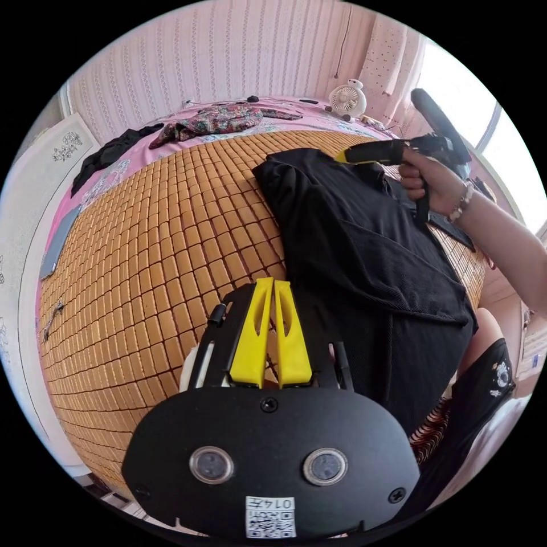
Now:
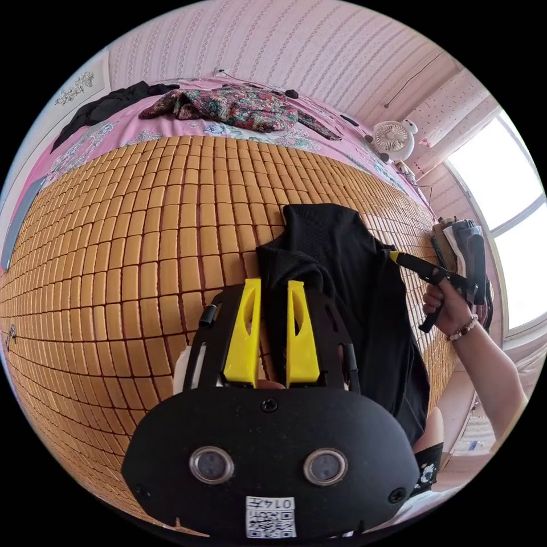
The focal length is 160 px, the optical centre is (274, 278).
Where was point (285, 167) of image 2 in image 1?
[263, 143]
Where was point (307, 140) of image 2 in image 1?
[274, 125]
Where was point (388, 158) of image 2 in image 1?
[350, 117]
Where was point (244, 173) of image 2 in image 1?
[238, 152]
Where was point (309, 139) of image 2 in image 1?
[275, 124]
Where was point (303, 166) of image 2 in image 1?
[275, 140]
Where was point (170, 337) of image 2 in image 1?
[215, 219]
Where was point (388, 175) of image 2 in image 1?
[353, 129]
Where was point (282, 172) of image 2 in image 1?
[262, 146]
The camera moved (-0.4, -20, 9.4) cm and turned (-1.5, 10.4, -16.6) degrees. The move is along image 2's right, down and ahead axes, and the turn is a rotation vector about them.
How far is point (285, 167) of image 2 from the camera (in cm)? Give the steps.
Same point in image 1: (263, 143)
Lens distortion: too large to triangulate
Estimated depth ≈ 28.8 cm
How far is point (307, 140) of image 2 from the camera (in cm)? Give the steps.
Same point in image 1: (274, 125)
Lens distortion: too large to triangulate
Estimated depth ≈ 37.4 cm
